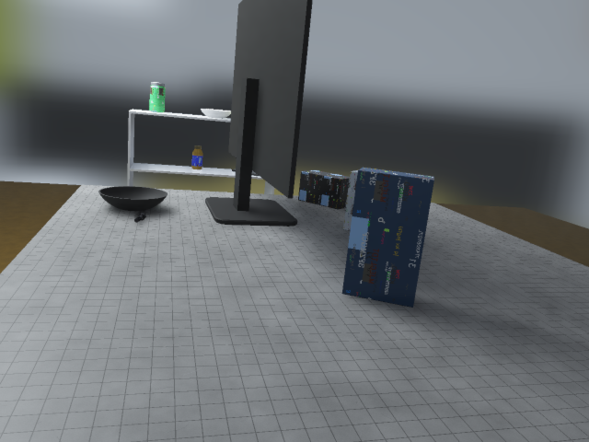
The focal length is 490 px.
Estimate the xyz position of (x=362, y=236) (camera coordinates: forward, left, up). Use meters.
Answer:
(0.630, -0.087, -0.020)

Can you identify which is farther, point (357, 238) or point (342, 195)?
point (342, 195)

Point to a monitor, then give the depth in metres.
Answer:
(266, 108), 0.919 metres

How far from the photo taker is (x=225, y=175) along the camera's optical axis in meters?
2.111

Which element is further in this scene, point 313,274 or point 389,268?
point 313,274

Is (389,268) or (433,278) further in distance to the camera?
(433,278)

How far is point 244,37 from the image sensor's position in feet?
3.779

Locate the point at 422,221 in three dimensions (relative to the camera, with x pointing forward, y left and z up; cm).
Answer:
(60.6, -15.9, -0.1)

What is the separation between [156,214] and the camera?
978 mm

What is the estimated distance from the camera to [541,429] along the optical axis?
402 millimetres

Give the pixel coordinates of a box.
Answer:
(324, 189)

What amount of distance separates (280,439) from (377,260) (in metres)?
0.316

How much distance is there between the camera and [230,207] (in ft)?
3.463

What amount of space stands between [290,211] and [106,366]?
730 mm

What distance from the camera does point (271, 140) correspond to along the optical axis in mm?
872

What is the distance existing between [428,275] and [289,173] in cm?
26.9

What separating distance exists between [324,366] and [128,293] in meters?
0.263

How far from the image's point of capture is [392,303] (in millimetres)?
637

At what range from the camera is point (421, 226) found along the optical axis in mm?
608

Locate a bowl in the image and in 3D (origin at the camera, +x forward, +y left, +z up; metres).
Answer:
(132,194), at (1.057, 0.348, 0.057)
